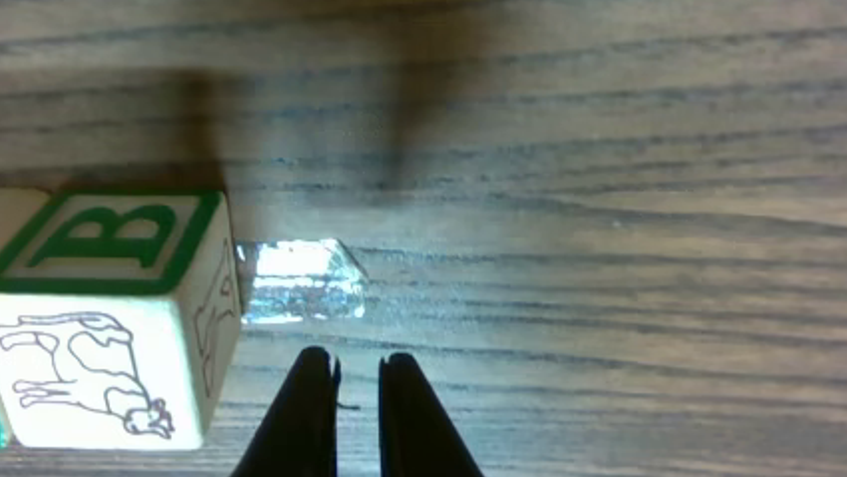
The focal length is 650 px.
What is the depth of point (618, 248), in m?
0.117
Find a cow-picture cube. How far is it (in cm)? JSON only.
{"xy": [106, 302], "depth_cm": 8.8}
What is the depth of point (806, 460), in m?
0.140
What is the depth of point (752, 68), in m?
0.102
